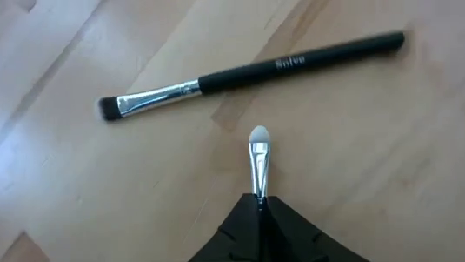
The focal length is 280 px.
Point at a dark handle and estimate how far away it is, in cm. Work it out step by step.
Location: (245, 75)
Edges: (200, 86), (404, 38)
Size in the image = √((404 - 200)² + (86 - 38)²) = 210 px
Physical size ≈ 7.3 cm
Distance = focal length × physical size / size in the image = 280 × 7.3 / 210 = 9.7 cm
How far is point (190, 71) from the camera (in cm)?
11.5
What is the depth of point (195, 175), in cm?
10.9
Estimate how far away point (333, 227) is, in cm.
9.5
